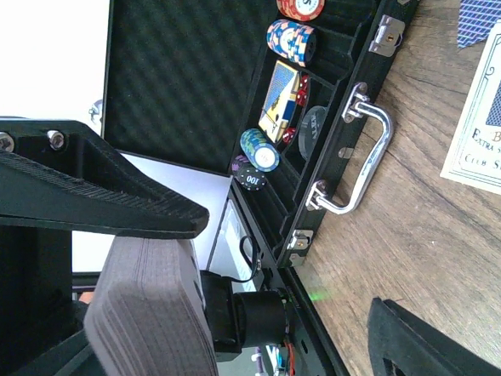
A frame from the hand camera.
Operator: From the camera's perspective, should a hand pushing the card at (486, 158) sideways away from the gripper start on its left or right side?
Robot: left
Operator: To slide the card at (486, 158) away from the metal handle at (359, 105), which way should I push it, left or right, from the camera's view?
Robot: right
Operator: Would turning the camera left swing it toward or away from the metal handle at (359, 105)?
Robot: away from
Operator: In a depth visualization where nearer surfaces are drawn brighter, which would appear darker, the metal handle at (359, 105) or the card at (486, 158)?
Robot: the metal handle
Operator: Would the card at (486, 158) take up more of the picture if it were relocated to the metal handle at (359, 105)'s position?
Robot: no
